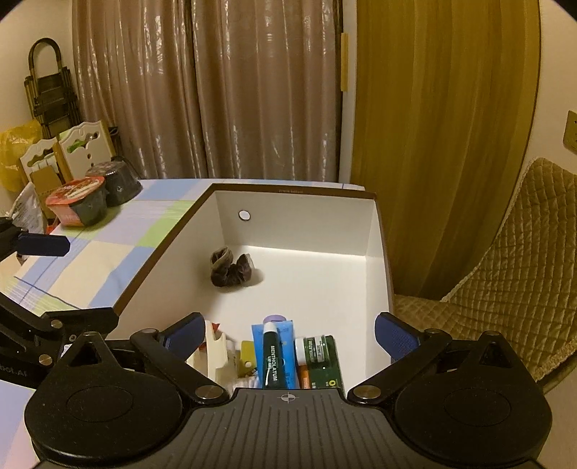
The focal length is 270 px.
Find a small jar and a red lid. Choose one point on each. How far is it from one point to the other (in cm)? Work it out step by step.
Small jar: at (311, 350), depth: about 27.0 cm
Red lid: at (75, 191), depth: about 49.9 cm
Difference across the image: about 59.8 cm
Depth difference = 49.9 - 27.0 = 22.9 cm
Total distance = sqrt(difference across the image^2 + depth difference^2) = sqrt(59.8^2 + 22.9^2) = 64.0 cm
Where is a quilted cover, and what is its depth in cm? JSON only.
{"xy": [514, 303], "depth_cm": 45.0}
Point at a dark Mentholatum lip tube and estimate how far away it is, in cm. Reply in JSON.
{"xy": [273, 370], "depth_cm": 24.3}
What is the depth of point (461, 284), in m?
0.704
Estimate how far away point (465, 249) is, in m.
0.725
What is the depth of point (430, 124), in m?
0.524
